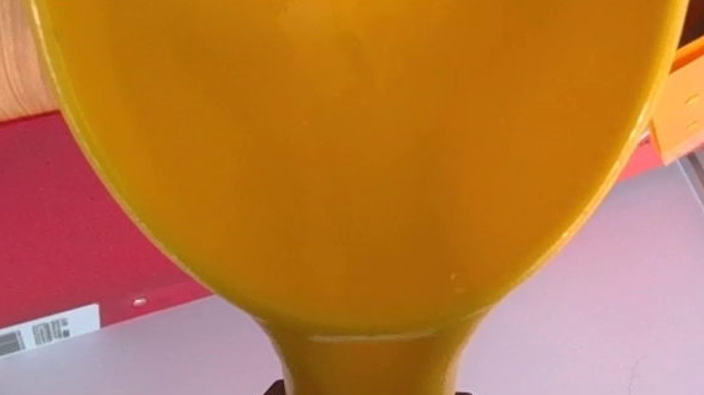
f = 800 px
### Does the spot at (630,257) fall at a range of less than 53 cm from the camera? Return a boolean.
false

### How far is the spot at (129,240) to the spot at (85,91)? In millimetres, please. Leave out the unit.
330

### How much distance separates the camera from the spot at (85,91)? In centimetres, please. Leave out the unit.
8.4

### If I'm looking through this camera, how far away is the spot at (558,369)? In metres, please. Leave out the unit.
0.601

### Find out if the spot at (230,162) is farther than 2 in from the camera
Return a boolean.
true

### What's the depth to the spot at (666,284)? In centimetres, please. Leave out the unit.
67.8

